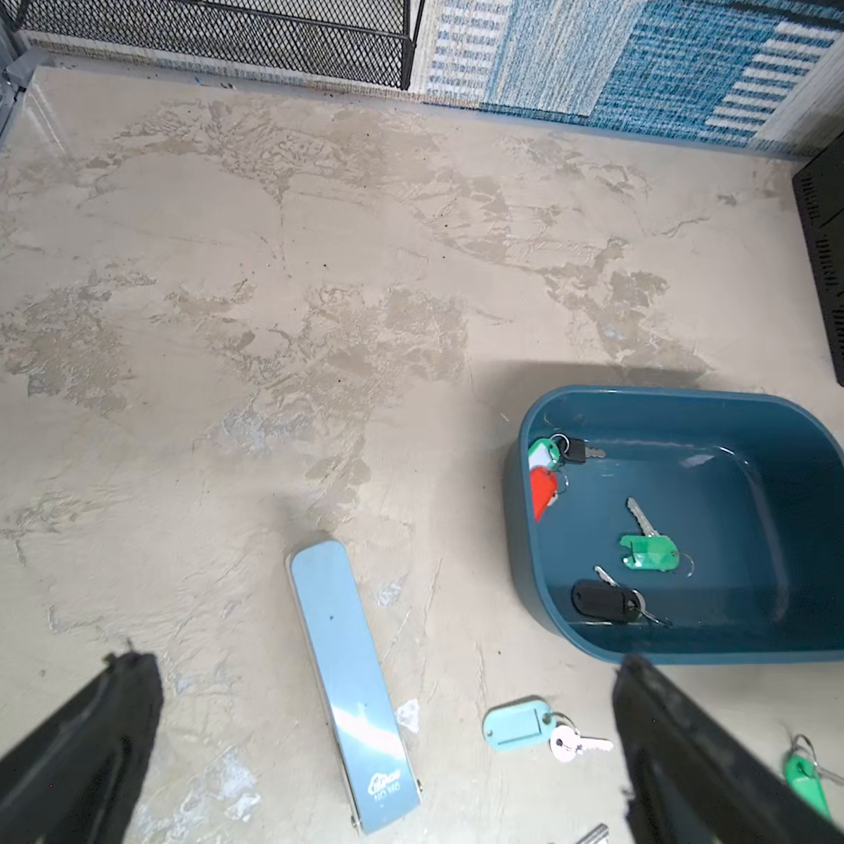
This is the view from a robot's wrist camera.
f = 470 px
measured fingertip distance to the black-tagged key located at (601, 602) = 299 millimeters
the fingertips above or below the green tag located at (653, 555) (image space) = below
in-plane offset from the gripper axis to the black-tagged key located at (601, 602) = right: 154 millimeters, down: 180 millimeters
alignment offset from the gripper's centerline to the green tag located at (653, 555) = right: 200 millimeters, down: 163 millimeters
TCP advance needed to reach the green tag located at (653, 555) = 207 millimeters
